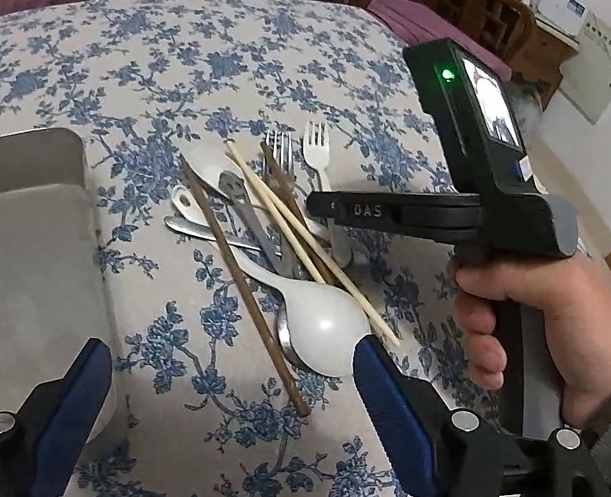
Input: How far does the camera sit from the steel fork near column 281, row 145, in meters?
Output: Somewhere near 0.347 meters.
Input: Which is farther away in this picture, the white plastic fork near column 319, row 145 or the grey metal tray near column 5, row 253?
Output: Looks like the white plastic fork.
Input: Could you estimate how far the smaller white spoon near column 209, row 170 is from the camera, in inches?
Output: About 11.6 inches from the camera.
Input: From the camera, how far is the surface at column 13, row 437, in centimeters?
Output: That's 5.6 centimeters.
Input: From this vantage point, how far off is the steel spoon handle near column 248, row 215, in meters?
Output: Close to 0.286 meters.
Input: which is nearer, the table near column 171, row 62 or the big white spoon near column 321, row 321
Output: The big white spoon sits closer.
